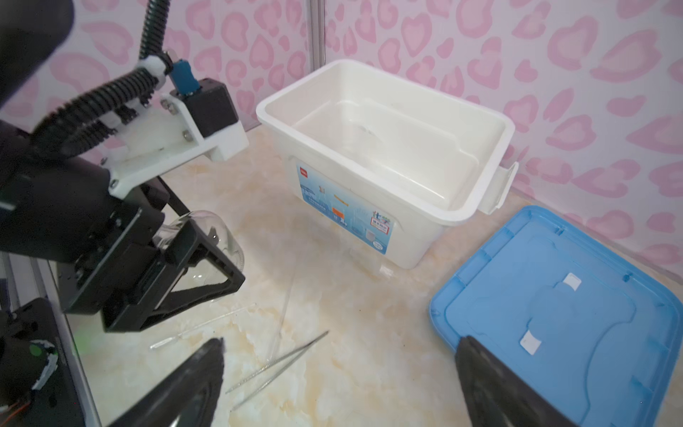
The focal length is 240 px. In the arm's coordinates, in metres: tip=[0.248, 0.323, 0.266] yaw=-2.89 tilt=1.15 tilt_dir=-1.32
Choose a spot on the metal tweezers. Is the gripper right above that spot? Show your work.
Metal tweezers: at (297, 354)
Where the gripper would land: (336, 398)
Error right in the picture ≈ -0.052 m
Error up in the picture ≈ 0.045 m
Picture right, in the arm's axes = (cos(yaw), sin(yaw)) = (cos(-2.89), sin(-2.89)) = (-0.969, -0.249)
Picture up, in the arm's axes = (-sin(yaw), cos(yaw)) = (0.249, -0.969)
Move = error right × picture right + error up × picture up = -0.052 × (-0.969, -0.249) + 0.045 × (0.249, -0.969) = (0.062, -0.031) m
Target = tip + move = (0.248, 0.323) + (0.062, -0.031) = (0.310, 0.292) m
Distance to move = √(0.062² + (-0.031)²) = 0.069 m
Lined up (within 0.02 m)? 0.069 ≥ 0.02, so no
